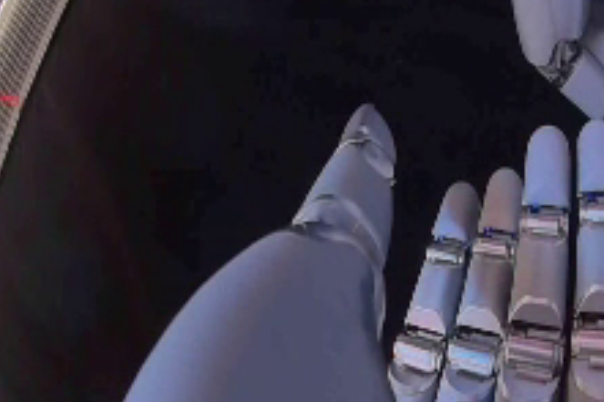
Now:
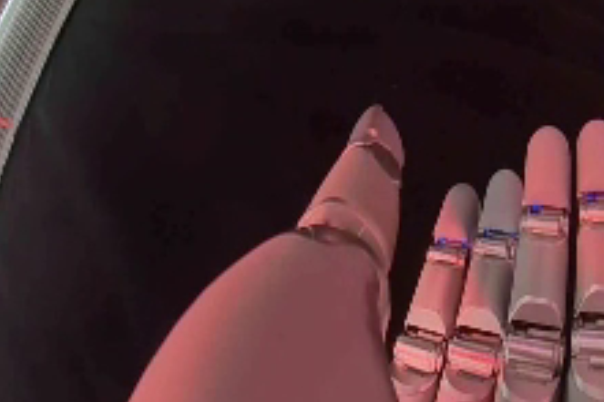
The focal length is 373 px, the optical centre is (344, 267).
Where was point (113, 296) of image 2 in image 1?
[120, 269]
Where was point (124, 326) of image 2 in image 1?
[131, 298]
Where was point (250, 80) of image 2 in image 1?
[256, 56]
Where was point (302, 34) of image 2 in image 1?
[308, 11]
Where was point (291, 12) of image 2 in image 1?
out of view
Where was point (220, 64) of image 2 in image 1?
[226, 40]
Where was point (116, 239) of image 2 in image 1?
[123, 213]
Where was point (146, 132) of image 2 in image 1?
[153, 108]
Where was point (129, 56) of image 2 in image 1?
[135, 33]
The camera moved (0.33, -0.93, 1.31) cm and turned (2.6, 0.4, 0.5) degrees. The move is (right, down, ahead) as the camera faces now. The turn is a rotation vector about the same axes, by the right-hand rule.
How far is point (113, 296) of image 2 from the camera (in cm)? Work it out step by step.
Same point in image 1: (120, 269)
Lens distortion: too large to triangulate
Estimated depth ≈ 64.5 cm
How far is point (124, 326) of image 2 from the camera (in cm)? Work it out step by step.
Same point in image 1: (131, 298)
Lens distortion: too large to triangulate
Estimated depth ≈ 62.4 cm
